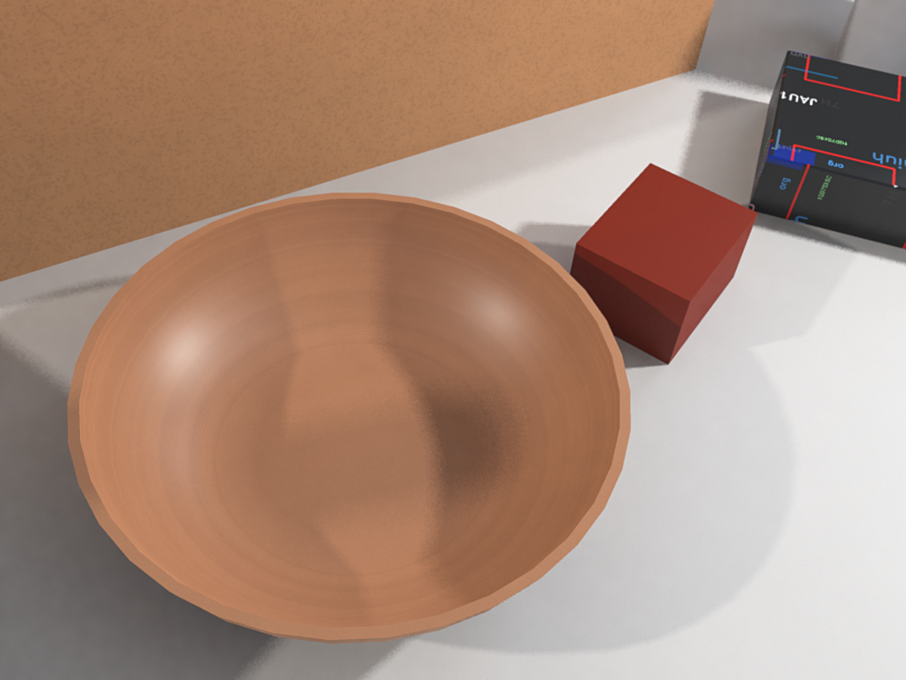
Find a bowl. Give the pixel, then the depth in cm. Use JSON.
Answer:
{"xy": [349, 416], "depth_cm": 32.2}

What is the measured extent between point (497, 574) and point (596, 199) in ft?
0.58

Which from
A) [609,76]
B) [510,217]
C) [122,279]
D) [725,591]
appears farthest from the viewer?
[609,76]

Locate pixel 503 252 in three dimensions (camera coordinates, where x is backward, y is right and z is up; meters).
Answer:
(-0.331, 0.016, 0.028)

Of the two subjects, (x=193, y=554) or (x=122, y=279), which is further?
(x=122, y=279)

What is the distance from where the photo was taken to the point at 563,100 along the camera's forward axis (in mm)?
432

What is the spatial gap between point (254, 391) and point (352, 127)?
0.11 m

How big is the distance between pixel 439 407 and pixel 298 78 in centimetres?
12.5

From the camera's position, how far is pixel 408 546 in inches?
11.58

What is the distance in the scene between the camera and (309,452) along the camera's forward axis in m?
0.31

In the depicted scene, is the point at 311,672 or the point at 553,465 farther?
the point at 553,465

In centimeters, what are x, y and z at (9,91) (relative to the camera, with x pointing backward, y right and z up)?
(-30.8, -13.1, 7.3)

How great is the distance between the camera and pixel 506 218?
39.1 cm

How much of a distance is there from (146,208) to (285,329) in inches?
2.86

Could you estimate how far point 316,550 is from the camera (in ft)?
0.96

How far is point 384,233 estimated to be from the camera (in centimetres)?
34.1

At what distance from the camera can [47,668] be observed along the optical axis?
10.62 inches

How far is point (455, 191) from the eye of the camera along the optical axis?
0.40m
